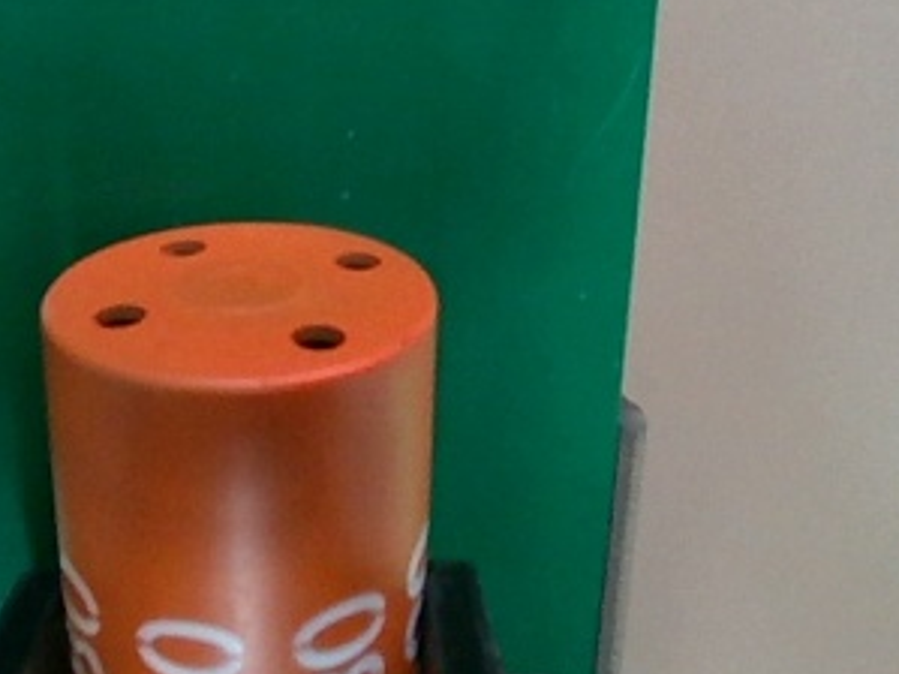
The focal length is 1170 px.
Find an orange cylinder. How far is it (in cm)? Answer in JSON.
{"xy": [236, 368], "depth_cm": 11.9}
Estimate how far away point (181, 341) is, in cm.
12.5
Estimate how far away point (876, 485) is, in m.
0.31
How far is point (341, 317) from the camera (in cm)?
13.2
